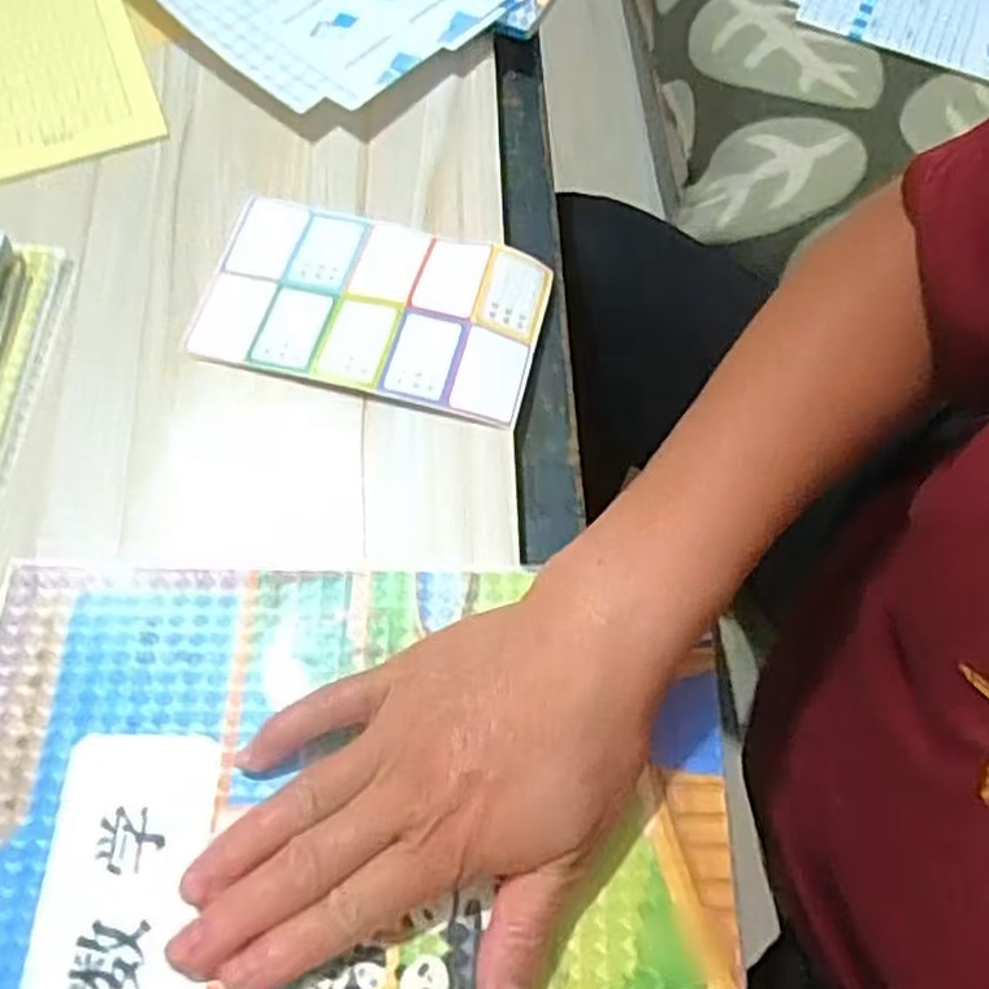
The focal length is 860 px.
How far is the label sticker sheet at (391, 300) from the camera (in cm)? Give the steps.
Edges: (217, 270), (538, 344)
Physical size ≈ 14.7 cm
Apparent size = √((538 − 217)² + (344 − 270)²) = 329 px
Depth = focal length × physical size ÷ apparent size = 860 × 14.7 ÷ 329 = 38.4 cm
